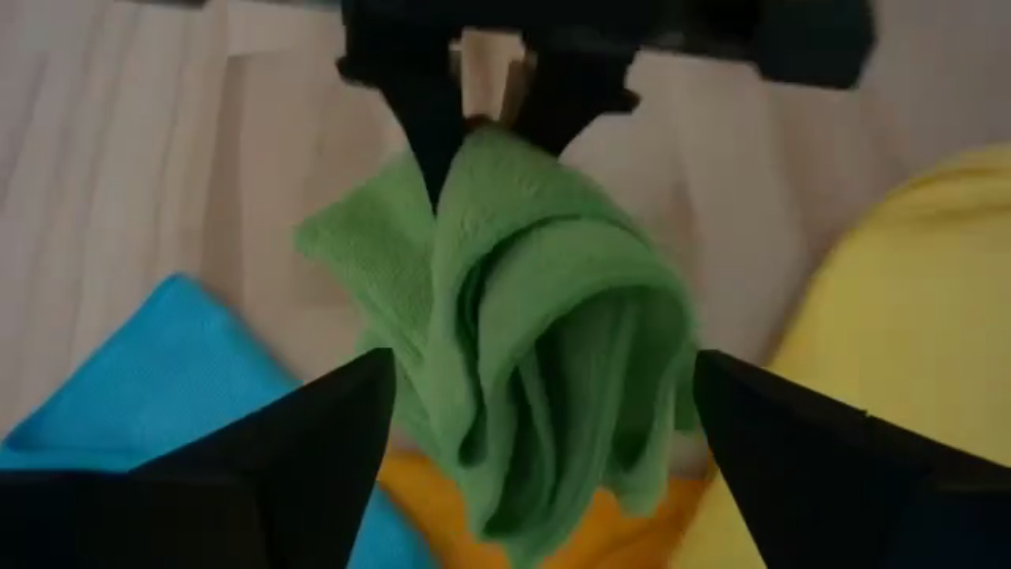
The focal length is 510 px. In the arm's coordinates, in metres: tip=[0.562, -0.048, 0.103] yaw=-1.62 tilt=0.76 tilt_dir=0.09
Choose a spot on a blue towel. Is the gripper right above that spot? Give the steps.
Blue towel: at (180, 373)
Spot straight below the gripper: (568, 435)
Offset right in the picture ≈ -0.167 m
Offset up in the picture ≈ 0.027 m
Picture right, in the arm's axes = (cos(yaw), sin(yaw)) = (cos(-1.62), sin(-1.62)) = (-0.049, -0.999)
Picture up, in the arm's axes = (-sin(yaw), cos(yaw)) = (0.999, -0.049)
Move = offset right × picture right + offset up × picture up = -0.167 × (-0.049, -0.999) + 0.027 × (0.999, -0.049) = (0.035, 0.166) m
New position = tip + move = (0.562, -0.048) + (0.035, 0.166) = (0.597, 0.118) m
Length of the move = √(0.035² + 0.166²) = 0.170 m
Lined up (within 0.02 m)? 0.170 ≥ 0.02, so no
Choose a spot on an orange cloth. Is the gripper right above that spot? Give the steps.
Orange cloth: at (616, 539)
Spot straight below the gripper: (568, 435)
Offset right in the picture ≈ 0.016 m
Offset up in the picture ≈ -0.036 m
Picture right, in the arm's axes = (cos(yaw), sin(yaw)) = (cos(-1.62), sin(-1.62)) = (-0.049, -0.999)
Picture up, in the arm's axes = (-sin(yaw), cos(yaw)) = (0.999, -0.049)
Move = offset right × picture right + offset up × picture up = 0.016 × (-0.049, -0.999) + (-0.036) × (0.999, -0.049) = (-0.037, -0.014) m
New position = tip + move = (0.562, -0.048) + (-0.037, -0.014) = (0.525, -0.062) m
Length of the move = √((-0.037)² + (-0.014)²) = 0.040 m
Lined up (within 0.02 m)? 0.040 ≥ 0.02, so no
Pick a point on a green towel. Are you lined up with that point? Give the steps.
Green towel: at (539, 275)
Spot straight below the gripper: (568, 435)
Offset right in the picture ≈ -0.002 m
Offset up in the picture ≈ 0.015 m
Picture right, in the arm's axes = (cos(yaw), sin(yaw)) = (cos(-1.62), sin(-1.62)) = (-0.049, -0.999)
Picture up, in the arm's axes = (-sin(yaw), cos(yaw)) = (0.999, -0.049)
Move = offset right × picture right + offset up × picture up = -0.002 × (-0.049, -0.999) + 0.015 × (0.999, -0.049) = (0.015, 0.001) m
New position = tip + move = (0.562, -0.048) + (0.015, 0.001) = (0.577, -0.047) m
Length of the move = √(0.015² + 0.001²) = 0.015 m
Lined up (within 0.02 m)? 0.015 < 0.02, so yes
